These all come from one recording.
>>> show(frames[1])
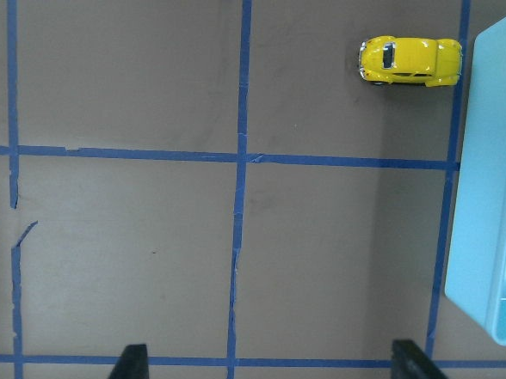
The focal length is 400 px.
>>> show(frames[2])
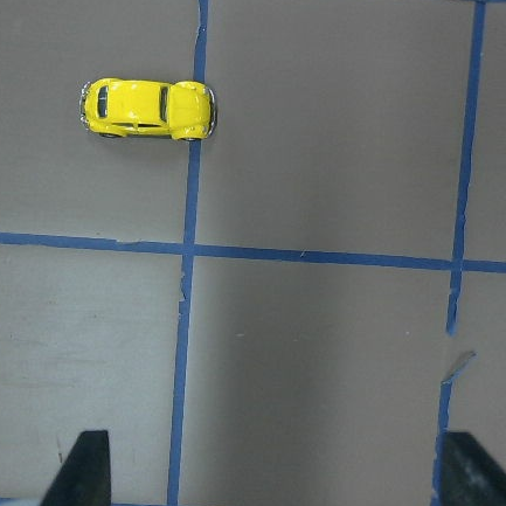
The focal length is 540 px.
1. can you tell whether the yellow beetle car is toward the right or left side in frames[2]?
left
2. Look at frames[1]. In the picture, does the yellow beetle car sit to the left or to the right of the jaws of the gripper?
right
